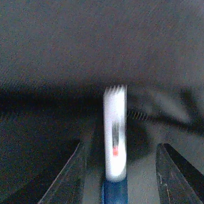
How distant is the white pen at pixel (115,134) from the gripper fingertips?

approximately 1.2cm

